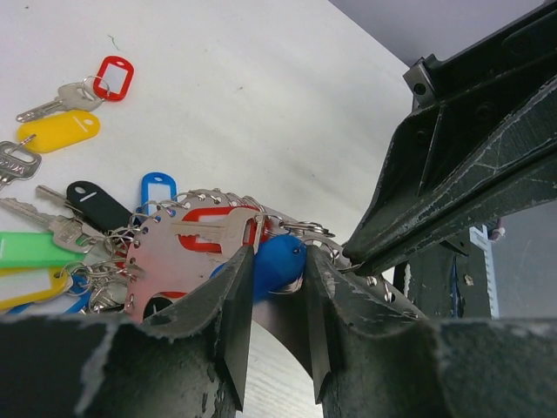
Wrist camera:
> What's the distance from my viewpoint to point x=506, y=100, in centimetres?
Looks like 12.8 centimetres.
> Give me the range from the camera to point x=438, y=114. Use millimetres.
Looks like 149 millimetres.
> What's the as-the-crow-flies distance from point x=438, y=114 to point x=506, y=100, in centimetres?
~2.6 centimetres
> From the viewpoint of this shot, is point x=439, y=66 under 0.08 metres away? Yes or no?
No.
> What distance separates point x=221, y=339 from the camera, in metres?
Maybe 0.067 metres.
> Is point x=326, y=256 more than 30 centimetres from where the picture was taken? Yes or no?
No.
